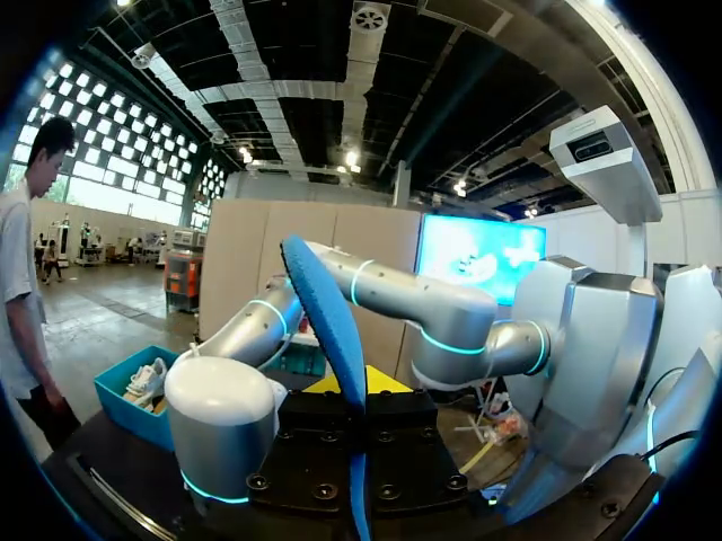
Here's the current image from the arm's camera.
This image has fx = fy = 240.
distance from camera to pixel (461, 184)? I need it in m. ~6.188 m
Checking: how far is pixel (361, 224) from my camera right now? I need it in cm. ~223.4 cm
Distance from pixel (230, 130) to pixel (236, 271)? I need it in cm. ~565.1 cm
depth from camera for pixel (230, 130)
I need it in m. ~5.290 m
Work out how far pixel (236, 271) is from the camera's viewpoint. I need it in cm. ~241.7 cm
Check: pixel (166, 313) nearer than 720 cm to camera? Yes
